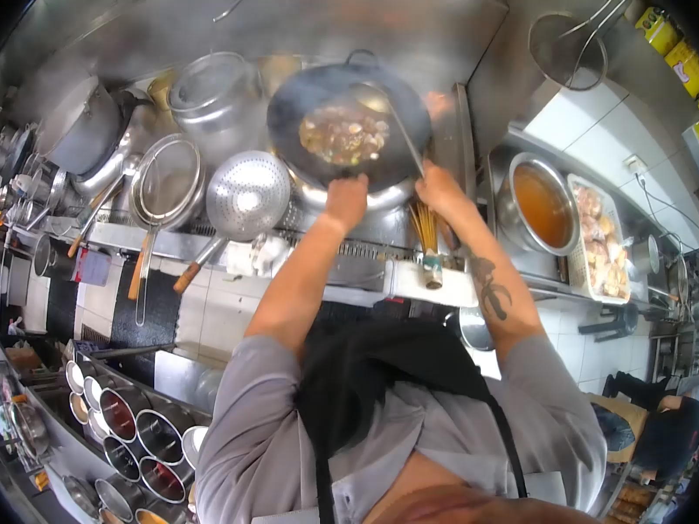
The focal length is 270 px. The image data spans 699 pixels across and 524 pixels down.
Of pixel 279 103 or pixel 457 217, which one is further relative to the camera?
pixel 279 103

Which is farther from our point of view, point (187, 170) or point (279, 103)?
point (187, 170)

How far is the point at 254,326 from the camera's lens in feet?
1.156

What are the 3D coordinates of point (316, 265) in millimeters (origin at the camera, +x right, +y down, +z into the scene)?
(-50, 5, 413)

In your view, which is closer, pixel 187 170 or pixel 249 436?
pixel 249 436

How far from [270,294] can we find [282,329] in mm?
62

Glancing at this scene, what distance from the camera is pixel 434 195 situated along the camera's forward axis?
0.431 meters

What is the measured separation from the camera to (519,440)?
16.4cm

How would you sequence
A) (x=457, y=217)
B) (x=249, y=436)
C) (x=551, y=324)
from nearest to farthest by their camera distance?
(x=249, y=436), (x=457, y=217), (x=551, y=324)

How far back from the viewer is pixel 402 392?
0.268 meters

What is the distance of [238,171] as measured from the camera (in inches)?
28.59

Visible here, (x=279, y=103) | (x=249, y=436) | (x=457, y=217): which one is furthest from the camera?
(x=279, y=103)

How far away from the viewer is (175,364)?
1128 millimetres

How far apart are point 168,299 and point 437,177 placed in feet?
5.435

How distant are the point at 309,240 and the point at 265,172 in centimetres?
40.9

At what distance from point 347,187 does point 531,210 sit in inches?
25.36

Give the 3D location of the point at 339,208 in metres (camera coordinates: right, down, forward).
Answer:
(-0.017, -0.096, 0.474)

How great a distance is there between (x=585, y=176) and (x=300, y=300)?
3.172ft

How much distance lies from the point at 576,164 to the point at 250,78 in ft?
3.897

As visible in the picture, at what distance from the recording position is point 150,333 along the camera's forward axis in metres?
1.305

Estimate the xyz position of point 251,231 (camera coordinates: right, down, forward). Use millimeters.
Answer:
(-269, -86, 704)

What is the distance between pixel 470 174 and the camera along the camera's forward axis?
2.677 feet

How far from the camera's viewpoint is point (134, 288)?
21.25 inches
